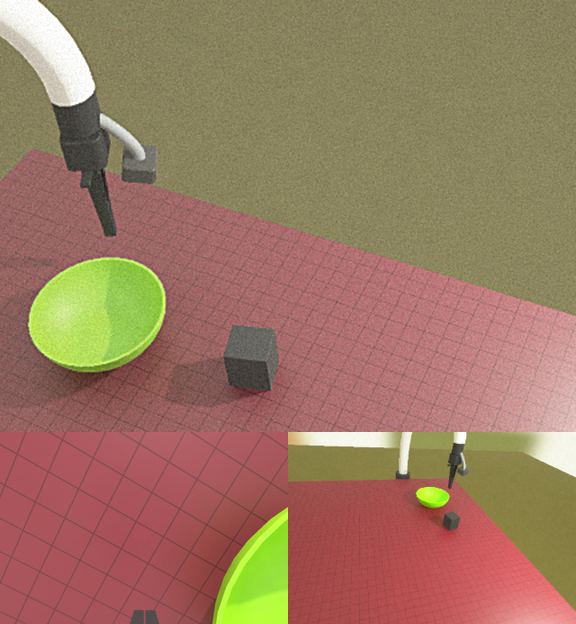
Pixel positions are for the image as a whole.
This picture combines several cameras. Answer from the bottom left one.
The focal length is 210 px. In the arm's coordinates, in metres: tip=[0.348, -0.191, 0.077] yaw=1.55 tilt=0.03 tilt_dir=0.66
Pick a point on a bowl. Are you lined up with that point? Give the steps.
Bowl: at (277, 608)
Going straight down, the gripper lands at: (143, 584)
Offset right in the picture ≈ 0.100 m
Offset up in the picture ≈ -0.016 m
Picture right, in the arm's axes = (cos(yaw), sin(yaw)) = (cos(1.55), sin(1.55)) = (0.021, 1.000)
Picture up, in the arm's axes = (-sin(yaw), cos(yaw)) = (-1.000, 0.021)
Move = offset right × picture right + offset up × picture up = 0.100 × (0.021, 1.000) + (-0.016) × (-1.000, 0.021) = (0.018, 0.100) m
Target = tip + move = (0.348, -0.191) + (0.018, 0.100) = (0.366, -0.091) m
Length of the move = √(0.018² + 0.100²) = 0.102 m
Lined up (within 0.02 m)? 0.102 ≥ 0.02, so no
